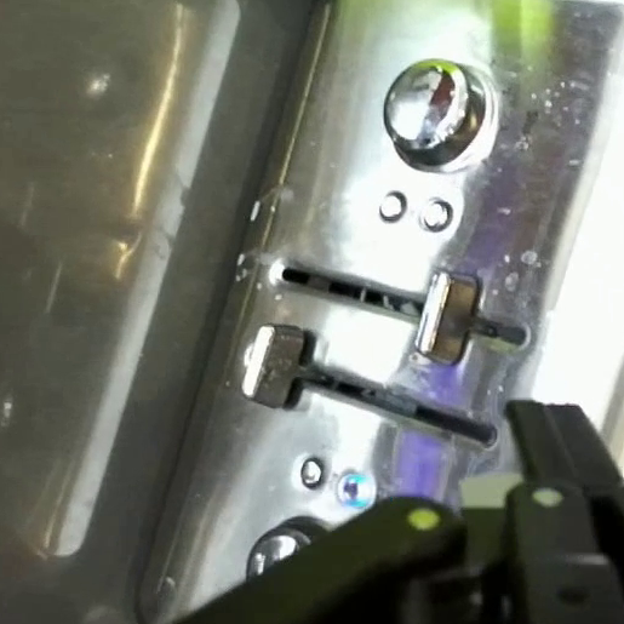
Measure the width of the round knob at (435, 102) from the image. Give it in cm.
3.4 cm
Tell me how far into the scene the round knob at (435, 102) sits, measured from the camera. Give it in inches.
11.7 in
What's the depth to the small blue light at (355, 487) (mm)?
306 mm
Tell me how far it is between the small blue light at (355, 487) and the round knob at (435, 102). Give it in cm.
13.3 cm
